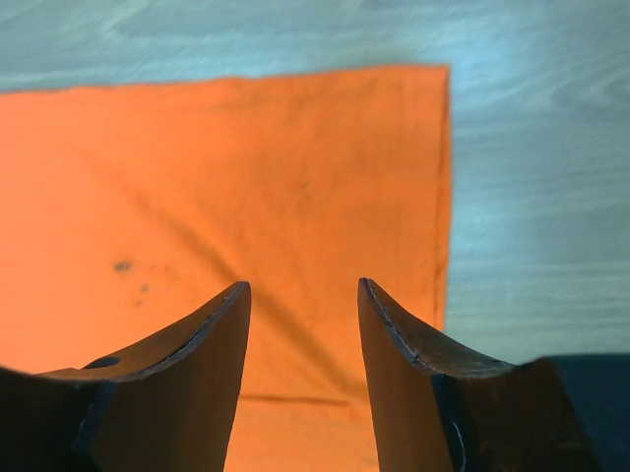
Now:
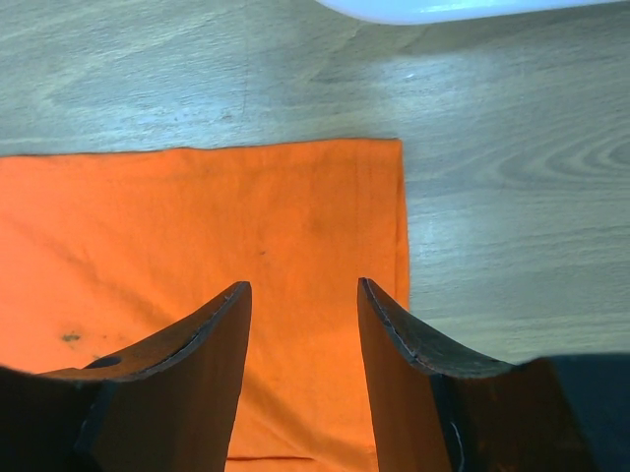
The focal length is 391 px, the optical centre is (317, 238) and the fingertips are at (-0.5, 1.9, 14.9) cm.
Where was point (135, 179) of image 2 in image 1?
[188, 108]
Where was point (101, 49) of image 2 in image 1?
out of view
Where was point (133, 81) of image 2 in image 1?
[190, 11]
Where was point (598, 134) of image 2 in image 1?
out of view
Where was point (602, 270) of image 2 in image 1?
out of view
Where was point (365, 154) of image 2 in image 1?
[411, 82]
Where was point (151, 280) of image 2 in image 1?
[197, 211]
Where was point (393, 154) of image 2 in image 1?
[439, 83]
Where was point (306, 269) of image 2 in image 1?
[347, 202]
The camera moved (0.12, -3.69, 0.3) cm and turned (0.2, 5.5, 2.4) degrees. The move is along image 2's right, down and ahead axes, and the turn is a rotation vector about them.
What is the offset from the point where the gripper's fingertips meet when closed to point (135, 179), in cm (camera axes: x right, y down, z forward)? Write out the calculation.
In image 1: (188, 108)
Lens distortion: small
With the camera's turn undone = (188, 108) rotated by (-0.2, -5.5, -2.4) degrees = (139, 111)
Parallax in y = 111 - 179 = -68 px
Pixels from centre = 111 - 238 = -127 px
Depth = (focal length × move down - pixels from centre × move ahead) / parallax = (391 × (-3.69) - (-127) × 0.3) / (-68) = (-1442.79 - (-38.1)) / (-68) = -1404.69 / (-68) = 20.7 cm
Right of the camera = (x - centre x) × depth / focal length = (135 - 317) × 20.7 / 391 = -9.6 cm
Down from the camera = (y - centre y) × depth / focal length = (179 - 238) × 20.7 / 391 = -3.1 cm
Offset = (right, down, depth) - fingertips = (-9.6, -3.1, 20.7) - (-0.5, 1.9, 14.9) = (-9.1, -5.0, 5.8) cm
Between the fingers? no
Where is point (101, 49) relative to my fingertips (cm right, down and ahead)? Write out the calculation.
In image 1: out of view, so can't triangulate
Depth by eye ≈ 18.5 cm
Right of the camera ≈ -10.3 cm
Down from the camera ≈ -9.1 cm
Offset = (right, down, depth) - fingertips = (-10.3, -9.1, 18.5) - (-0.5, 1.9, 14.9) = (-9.8, -11.0, 3.6) cm
Between the fingers? no
